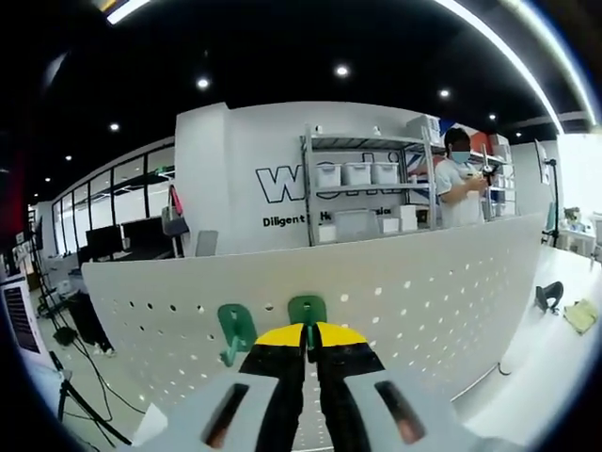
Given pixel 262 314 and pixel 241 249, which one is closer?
pixel 262 314

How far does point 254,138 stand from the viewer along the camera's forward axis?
7.699 ft

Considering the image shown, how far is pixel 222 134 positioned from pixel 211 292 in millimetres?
2480

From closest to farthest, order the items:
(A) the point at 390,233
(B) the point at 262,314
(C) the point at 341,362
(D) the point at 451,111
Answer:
(C) the point at 341,362 < (B) the point at 262,314 < (A) the point at 390,233 < (D) the point at 451,111

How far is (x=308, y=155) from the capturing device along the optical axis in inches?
71.85

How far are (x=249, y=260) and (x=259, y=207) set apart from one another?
8.052 feet

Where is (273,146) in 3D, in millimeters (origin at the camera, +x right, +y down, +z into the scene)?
(-420, -1089, 2388)

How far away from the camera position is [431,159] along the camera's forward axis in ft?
6.399

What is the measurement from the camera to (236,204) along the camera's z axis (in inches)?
96.46

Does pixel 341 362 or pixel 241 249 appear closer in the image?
pixel 341 362

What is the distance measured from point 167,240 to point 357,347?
316.5 centimetres

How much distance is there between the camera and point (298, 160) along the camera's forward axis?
2451 millimetres

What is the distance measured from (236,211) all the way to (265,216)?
391 millimetres

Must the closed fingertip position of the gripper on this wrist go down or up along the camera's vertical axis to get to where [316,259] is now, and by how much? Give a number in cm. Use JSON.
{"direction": "up", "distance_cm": 3.3}

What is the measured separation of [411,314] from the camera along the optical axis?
0.141 metres

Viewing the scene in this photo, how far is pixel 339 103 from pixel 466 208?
219.4 centimetres

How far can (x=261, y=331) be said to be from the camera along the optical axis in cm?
12.8

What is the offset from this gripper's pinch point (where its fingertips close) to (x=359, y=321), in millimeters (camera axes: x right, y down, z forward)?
(43, 18, 11)

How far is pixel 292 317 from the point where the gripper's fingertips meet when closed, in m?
0.012

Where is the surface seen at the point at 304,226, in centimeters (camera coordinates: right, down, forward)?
(-2.0, -5.7, 258.4)

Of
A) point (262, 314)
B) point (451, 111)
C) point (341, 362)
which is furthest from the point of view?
point (451, 111)

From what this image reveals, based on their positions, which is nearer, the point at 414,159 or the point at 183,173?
the point at 183,173

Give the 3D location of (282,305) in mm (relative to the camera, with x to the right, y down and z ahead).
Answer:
(-16, 50, 127)

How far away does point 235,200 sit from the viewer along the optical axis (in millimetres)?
2439

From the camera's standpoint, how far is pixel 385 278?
132mm

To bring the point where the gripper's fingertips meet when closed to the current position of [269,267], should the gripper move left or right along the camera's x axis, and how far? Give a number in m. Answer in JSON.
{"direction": "left", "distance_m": 0.020}

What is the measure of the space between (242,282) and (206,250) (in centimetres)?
217.9
